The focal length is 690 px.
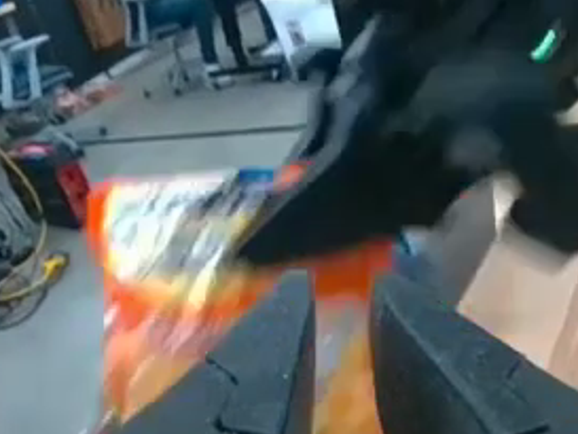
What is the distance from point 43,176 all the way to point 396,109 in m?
3.312

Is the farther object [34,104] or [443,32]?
[34,104]

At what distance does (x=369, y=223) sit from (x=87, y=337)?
230.5 centimetres

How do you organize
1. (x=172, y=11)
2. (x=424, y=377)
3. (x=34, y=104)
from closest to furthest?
(x=424, y=377), (x=34, y=104), (x=172, y=11)

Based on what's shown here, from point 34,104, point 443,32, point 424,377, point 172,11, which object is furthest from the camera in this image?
point 172,11

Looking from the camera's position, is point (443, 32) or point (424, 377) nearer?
point (424, 377)

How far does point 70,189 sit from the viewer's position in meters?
3.292

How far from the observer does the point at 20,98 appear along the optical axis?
431.9 cm

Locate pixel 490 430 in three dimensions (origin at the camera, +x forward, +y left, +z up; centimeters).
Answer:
(6.2, -1.8, -1.9)

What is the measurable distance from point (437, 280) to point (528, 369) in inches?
17.93

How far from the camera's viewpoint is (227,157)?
11.744ft

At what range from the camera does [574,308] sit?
0.500 meters

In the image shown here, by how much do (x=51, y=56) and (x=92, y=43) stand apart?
14.35 inches

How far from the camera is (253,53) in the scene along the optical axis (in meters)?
4.776

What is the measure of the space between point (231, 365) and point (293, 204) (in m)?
0.179

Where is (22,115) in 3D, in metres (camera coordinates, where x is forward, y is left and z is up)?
(4.305, 1.702, 0.650)

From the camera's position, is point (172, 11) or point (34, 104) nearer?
point (34, 104)

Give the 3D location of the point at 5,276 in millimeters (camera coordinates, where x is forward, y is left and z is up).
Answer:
(3023, 1256, -259)

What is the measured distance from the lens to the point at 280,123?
3.770m

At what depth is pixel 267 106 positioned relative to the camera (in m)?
4.113

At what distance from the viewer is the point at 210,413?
63 millimetres

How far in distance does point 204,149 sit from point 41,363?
1725 mm

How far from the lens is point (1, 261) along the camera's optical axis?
3131mm
